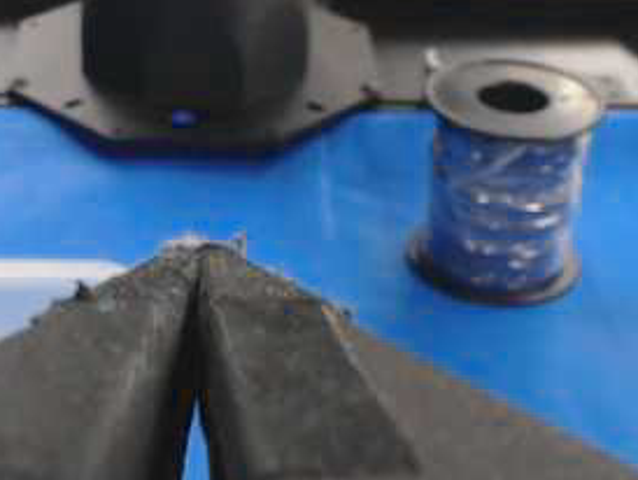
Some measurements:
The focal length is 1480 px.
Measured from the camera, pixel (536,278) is 61.0 centimetres away.
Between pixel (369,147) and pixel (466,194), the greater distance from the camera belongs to pixel (369,147).
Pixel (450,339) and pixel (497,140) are 7.9 centimetres apart.
